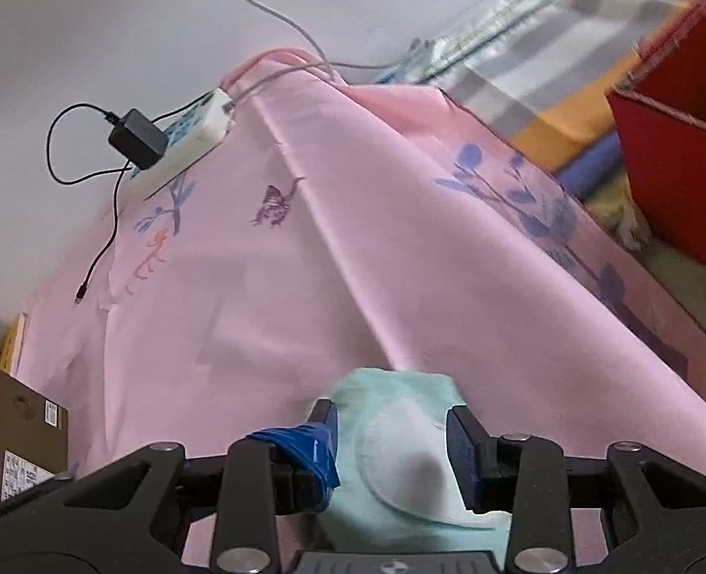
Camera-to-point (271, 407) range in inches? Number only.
11.0

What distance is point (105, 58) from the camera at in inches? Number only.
22.5

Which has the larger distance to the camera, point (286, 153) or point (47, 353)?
point (47, 353)

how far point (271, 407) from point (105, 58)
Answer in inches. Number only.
21.8

